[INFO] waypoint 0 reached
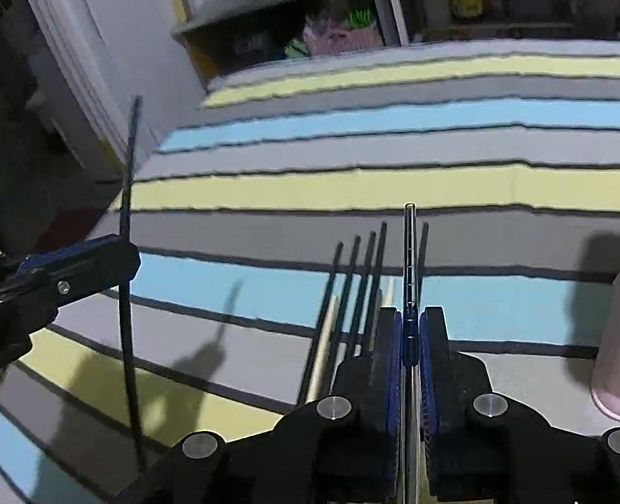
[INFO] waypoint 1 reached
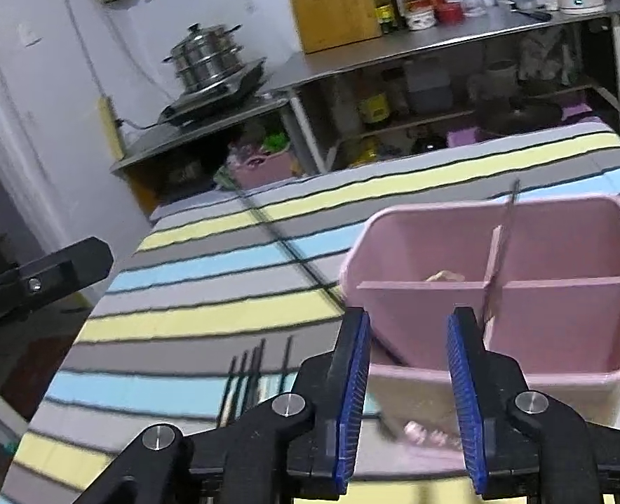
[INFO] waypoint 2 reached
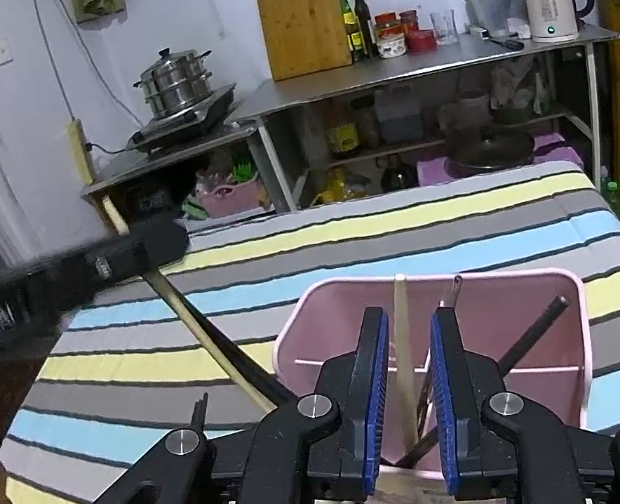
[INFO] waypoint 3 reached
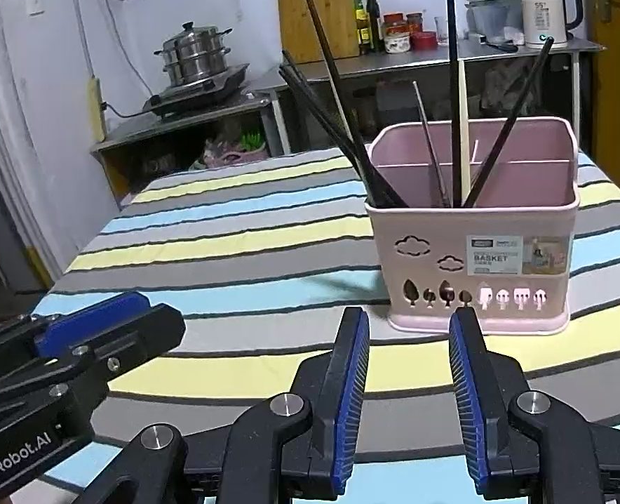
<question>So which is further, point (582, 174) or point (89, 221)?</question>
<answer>point (89, 221)</answer>
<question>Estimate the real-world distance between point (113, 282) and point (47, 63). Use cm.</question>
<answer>116.7</answer>
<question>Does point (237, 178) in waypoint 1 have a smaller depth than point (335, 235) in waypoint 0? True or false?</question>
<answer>False</answer>
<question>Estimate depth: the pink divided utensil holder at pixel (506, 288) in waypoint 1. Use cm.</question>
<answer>19.6</answer>
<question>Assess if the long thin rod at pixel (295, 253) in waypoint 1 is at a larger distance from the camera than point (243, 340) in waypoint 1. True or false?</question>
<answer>True</answer>
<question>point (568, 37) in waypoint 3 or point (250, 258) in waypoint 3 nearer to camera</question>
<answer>point (250, 258) in waypoint 3</answer>
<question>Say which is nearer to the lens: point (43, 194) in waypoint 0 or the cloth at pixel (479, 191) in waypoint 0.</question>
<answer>cloth at pixel (479, 191) in waypoint 0</answer>
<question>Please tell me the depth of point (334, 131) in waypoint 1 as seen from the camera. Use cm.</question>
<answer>154.5</answer>
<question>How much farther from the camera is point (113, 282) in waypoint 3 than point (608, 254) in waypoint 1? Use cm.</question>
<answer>33.1</answer>
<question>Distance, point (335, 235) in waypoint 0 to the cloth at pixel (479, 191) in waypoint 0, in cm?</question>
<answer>10.9</answer>
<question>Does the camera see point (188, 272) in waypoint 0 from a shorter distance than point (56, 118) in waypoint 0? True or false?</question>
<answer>True</answer>
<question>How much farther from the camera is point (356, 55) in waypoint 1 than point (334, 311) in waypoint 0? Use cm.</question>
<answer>95.7</answer>
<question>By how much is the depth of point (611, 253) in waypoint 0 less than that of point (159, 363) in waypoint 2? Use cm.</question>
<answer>25.2</answer>
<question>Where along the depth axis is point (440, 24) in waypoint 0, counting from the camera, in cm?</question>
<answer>127.8</answer>
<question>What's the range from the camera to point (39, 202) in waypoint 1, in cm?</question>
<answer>123.1</answer>
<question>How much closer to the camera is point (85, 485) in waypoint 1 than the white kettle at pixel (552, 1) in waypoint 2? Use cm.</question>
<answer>52.5</answer>
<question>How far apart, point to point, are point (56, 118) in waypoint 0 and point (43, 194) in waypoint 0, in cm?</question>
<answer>86.4</answer>
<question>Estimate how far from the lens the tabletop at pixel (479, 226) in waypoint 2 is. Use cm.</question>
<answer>46.4</answer>
